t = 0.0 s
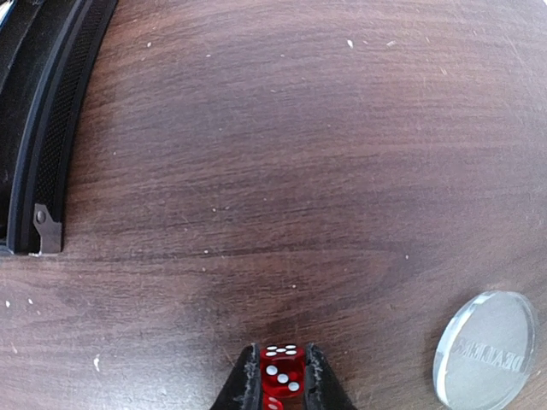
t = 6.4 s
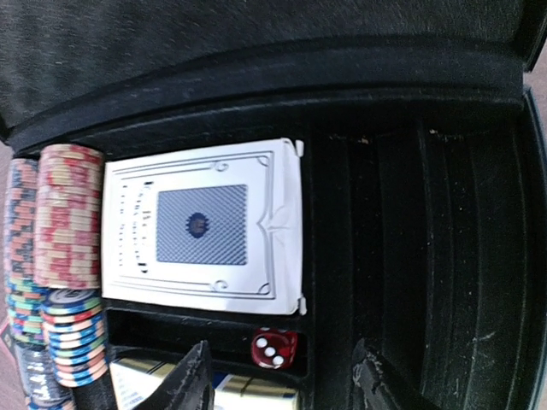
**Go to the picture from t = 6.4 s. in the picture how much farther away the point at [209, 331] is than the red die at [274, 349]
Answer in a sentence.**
Along the optical axis, the point at [209, 331] lies beyond the red die at [274, 349] by 2.2 centimetres.

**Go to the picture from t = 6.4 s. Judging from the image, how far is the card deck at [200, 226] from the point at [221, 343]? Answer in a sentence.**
Going straight from the card deck at [200, 226] to the point at [221, 343] covers 5.9 centimetres.

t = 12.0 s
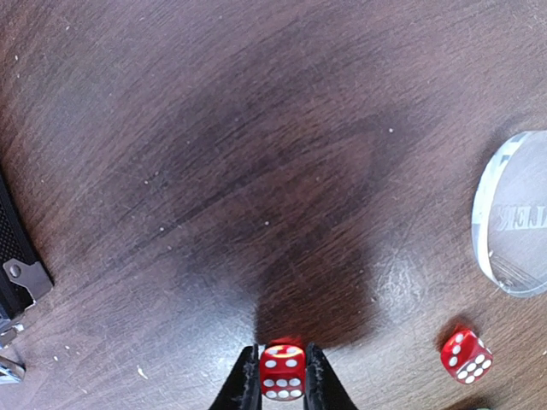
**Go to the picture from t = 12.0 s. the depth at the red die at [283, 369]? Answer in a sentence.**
Seen from the camera, the red die at [283, 369] lies at a depth of 8.5 centimetres.

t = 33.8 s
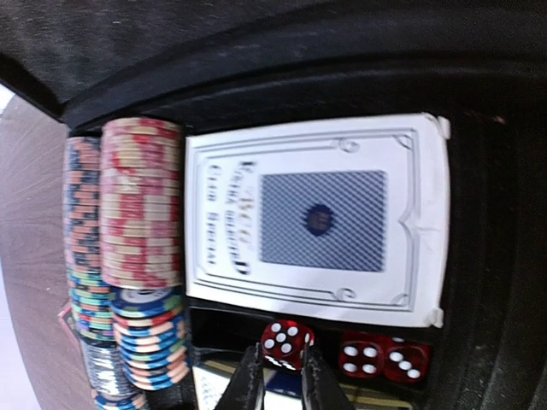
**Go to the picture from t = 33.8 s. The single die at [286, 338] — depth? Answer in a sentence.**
From the look of it, the single die at [286, 338] is 9.4 centimetres from the camera.

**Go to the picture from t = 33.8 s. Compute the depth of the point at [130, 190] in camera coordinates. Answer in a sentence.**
The camera is separated from the point at [130, 190] by 10.2 centimetres.

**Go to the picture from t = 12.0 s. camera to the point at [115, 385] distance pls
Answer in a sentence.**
The z-distance from the camera to the point at [115, 385] is 11.4 centimetres.

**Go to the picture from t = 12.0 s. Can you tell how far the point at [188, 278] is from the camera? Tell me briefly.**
The point at [188, 278] sits 9.6 centimetres from the camera.

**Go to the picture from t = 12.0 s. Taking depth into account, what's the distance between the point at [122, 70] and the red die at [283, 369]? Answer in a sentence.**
Measured in 3D, the distance from the point at [122, 70] to the red die at [283, 369] is 11.5 centimetres.

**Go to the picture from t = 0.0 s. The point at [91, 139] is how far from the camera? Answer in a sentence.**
The point at [91, 139] lies at roughly 11.9 centimetres from the camera.

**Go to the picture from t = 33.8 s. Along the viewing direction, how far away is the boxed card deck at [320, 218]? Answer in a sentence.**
From the look of it, the boxed card deck at [320, 218] is 8.4 centimetres from the camera.

